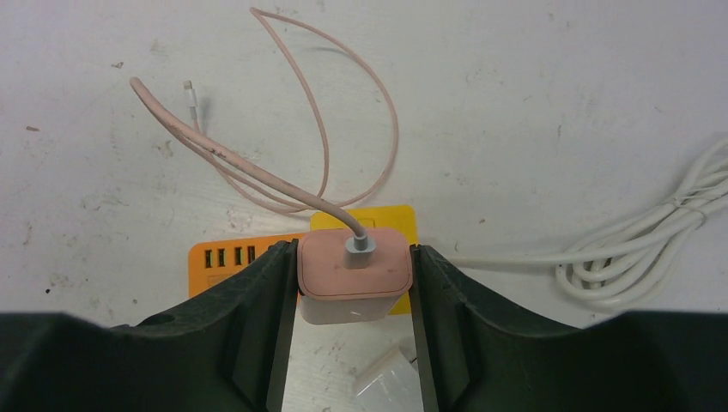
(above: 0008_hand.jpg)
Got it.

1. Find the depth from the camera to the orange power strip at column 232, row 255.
Roughly 26.5 centimeters.
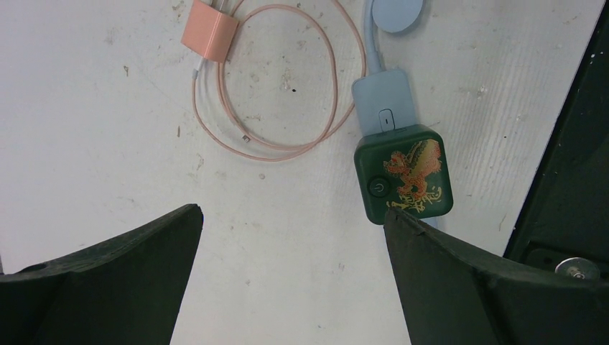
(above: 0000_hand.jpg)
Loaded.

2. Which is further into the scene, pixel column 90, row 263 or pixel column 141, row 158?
Pixel column 141, row 158.
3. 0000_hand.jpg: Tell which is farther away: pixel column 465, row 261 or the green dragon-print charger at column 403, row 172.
The green dragon-print charger at column 403, row 172.
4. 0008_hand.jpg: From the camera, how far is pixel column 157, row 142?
Roughly 31.8 centimeters.
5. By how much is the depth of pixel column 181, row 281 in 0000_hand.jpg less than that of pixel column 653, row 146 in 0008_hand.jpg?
17.1 centimeters.
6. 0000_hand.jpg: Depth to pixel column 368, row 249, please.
Roughly 31.5 centimeters.
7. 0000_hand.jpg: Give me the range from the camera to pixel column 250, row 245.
Roughly 35.8 centimeters.
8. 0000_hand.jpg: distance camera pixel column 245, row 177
Roughly 33.7 centimeters.
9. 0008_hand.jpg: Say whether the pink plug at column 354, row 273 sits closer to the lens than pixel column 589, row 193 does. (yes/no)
Yes.
